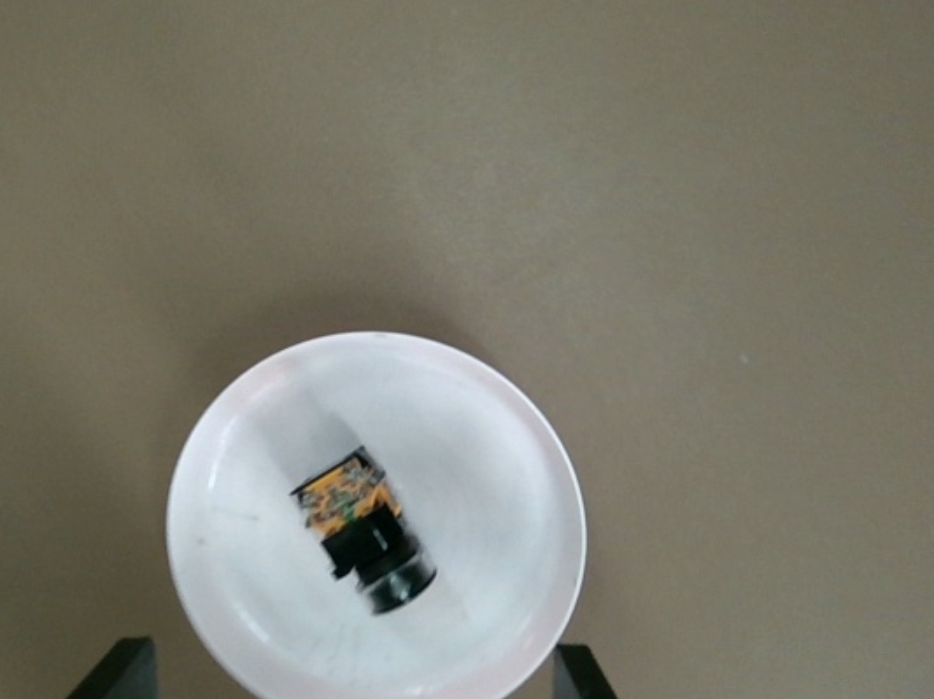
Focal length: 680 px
1. So if I just push forward from here, do I pass within 1.6 inches of the plate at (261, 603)? Answer yes or no.
No.
2. Tell me how much farther the gripper must advance to line up with the switch. In inches, please.
Approximately 4.4 inches.
3. Is the plate beyond where the jaws end up after a 9 inches advance along their pointing direction? Answer yes or no.
No.
